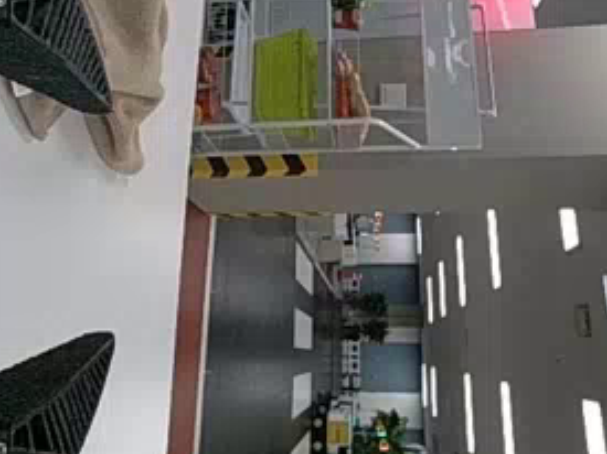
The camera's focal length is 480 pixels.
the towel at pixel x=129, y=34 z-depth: 1.5 ft
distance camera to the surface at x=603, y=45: 7.2 ft
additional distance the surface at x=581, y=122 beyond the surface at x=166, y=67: 5.1 ft
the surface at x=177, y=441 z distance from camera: 8.5 ft
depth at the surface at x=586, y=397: 12.3 ft
